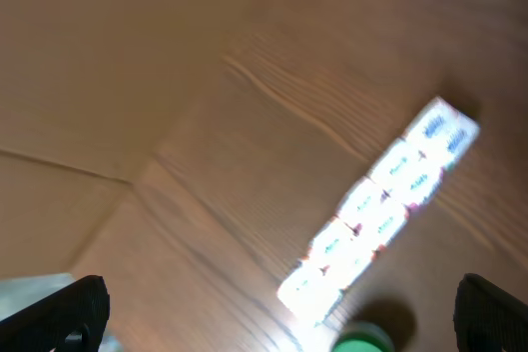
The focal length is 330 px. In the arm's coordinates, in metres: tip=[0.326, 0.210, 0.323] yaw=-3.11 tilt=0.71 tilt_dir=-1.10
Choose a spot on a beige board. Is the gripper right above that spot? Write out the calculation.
Beige board: pixel (19, 209)
Going straight down, the gripper lands at: (338, 255)
Offset right in the image ≈ -0.396 m
Offset up in the image ≈ 0.052 m
Image right, in the arm's axes = (cos(yaw), sin(yaw)) = (cos(-3.11), sin(-3.11)) = (-1.000, -0.032)
Image up, in the arm's axes = (-sin(yaw), cos(yaw)) = (0.032, -1.000)
Move = offset right × image right + offset up × image up = -0.396 × (-1.000, -0.032) + 0.052 × (0.032, -1.000) = (0.398, -0.039) m
New position = tip + move = (0.326, 0.210) + (0.398, -0.039) = (0.724, 0.171) m
Length of the move = √(0.398² + (-0.039)²) = 0.400 m
Lined up (within 0.02 m)? 0.400 ≥ 0.02, so no
